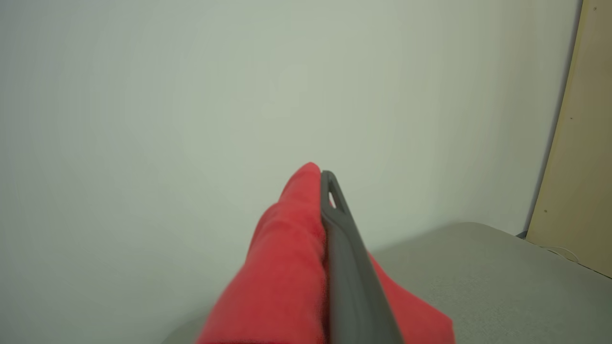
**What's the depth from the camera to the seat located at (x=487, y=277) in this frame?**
20.2 in

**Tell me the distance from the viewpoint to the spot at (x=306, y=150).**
19.5 in

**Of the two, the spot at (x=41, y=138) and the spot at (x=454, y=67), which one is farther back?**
the spot at (x=454, y=67)

